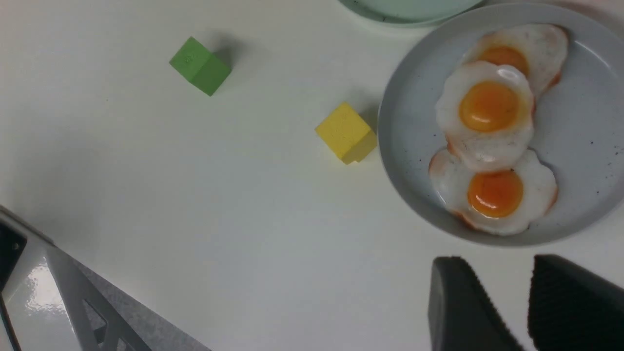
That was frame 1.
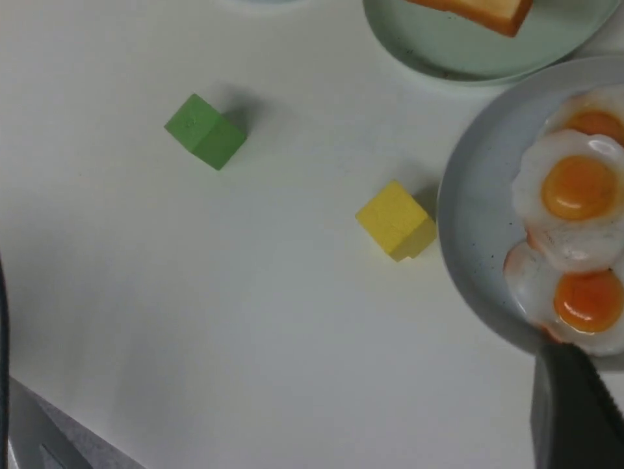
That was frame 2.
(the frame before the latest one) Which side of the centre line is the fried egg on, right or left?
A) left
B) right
B)
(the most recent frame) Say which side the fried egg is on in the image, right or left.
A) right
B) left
A)
